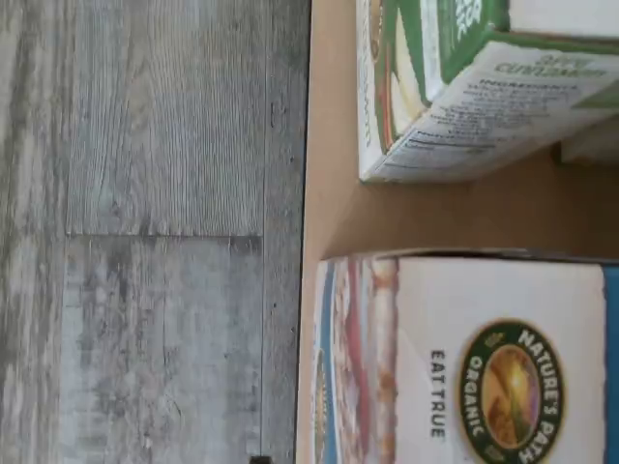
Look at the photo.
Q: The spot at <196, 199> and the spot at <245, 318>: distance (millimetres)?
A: 87
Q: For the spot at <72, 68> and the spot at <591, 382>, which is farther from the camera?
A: spot at <72, 68>
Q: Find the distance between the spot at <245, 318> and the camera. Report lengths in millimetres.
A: 393
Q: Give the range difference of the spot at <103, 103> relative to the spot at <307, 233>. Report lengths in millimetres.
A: 79
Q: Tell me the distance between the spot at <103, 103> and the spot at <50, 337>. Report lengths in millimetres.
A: 161
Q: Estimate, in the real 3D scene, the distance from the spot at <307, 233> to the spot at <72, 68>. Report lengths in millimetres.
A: 214
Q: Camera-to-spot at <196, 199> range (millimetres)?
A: 397
